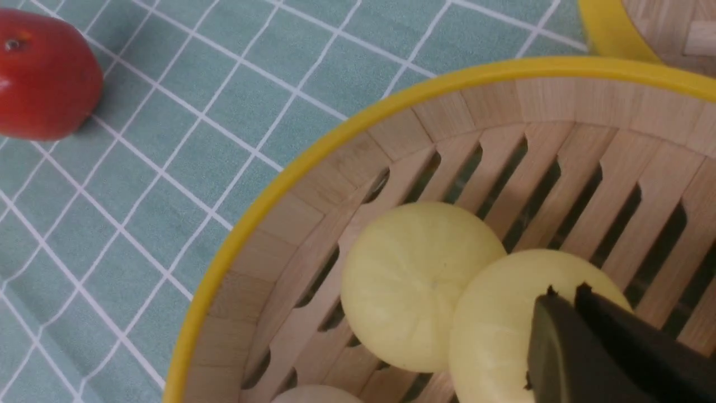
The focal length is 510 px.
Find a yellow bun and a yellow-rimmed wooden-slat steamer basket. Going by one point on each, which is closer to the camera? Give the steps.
Yellow bun: at (423, 248), depth ≈ 15.5 cm
Yellow-rimmed wooden-slat steamer basket: at (563, 143), depth ≈ 18.2 cm
Comparison: 15.5 < 18.2
Answer: yellow bun
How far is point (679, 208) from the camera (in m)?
0.166
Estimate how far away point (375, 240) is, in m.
0.160
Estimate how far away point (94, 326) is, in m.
0.273
